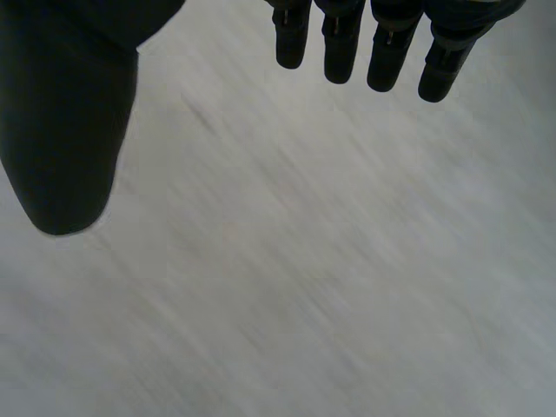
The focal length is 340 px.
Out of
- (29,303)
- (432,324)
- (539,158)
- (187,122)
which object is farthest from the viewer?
(539,158)

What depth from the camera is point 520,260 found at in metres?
0.854

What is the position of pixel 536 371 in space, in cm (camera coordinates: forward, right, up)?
(82.6, 63.6, -40.3)

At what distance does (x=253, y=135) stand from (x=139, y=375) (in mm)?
466

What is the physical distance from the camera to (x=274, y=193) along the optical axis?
666 millimetres

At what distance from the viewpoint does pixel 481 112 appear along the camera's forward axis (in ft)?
2.851

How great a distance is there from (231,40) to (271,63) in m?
0.090

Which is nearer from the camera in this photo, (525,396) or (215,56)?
(215,56)

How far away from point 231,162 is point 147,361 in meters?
0.374

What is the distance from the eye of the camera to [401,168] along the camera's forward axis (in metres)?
0.770

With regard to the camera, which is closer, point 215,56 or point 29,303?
point 29,303

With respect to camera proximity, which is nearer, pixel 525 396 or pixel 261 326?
pixel 261 326

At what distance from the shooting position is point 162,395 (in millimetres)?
562

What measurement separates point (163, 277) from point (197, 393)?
8.13 inches

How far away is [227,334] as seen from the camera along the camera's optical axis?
0.606 metres

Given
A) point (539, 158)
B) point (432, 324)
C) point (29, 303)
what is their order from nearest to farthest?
1. point (29, 303)
2. point (432, 324)
3. point (539, 158)

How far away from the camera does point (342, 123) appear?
28.87 inches

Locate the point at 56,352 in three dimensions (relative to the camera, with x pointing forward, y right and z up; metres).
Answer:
(0.523, -0.338, -0.226)

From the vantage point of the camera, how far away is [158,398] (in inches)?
22.05

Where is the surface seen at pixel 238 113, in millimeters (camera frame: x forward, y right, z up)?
(661, -70, 178)

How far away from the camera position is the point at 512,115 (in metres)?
0.904

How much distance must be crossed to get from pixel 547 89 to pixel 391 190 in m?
0.632

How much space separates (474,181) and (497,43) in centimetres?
40.4
